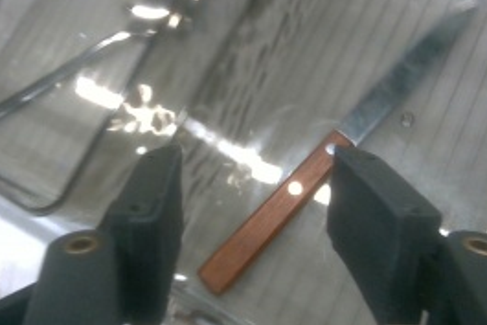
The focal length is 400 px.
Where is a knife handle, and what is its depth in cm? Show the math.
Position in the image: (232, 257)
Opposite edges: (206, 286), (343, 137)
Apparent size = sqrt((343 - 206)^2 + (286 - 137)^2) = 202 px
True size: about 10.3 cm
Distance from the camera = focal length * true size / apparent size = 400 * 10.3 / 202 = 20.4 cm
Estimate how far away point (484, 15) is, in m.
0.218
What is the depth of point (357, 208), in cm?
8.6
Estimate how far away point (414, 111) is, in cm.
20.8
